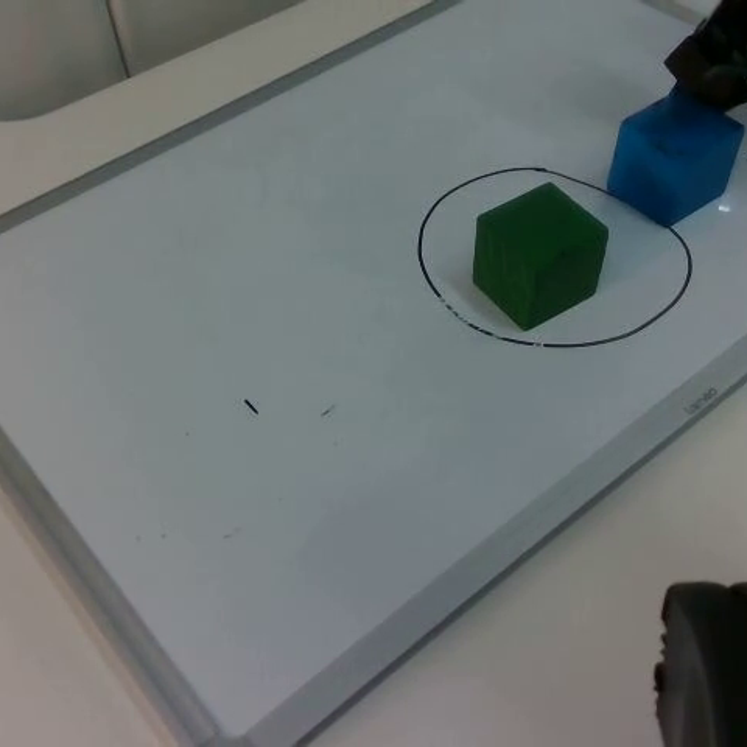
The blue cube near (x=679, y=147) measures 7 centimetres across.
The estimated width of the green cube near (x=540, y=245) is 7 centimetres.
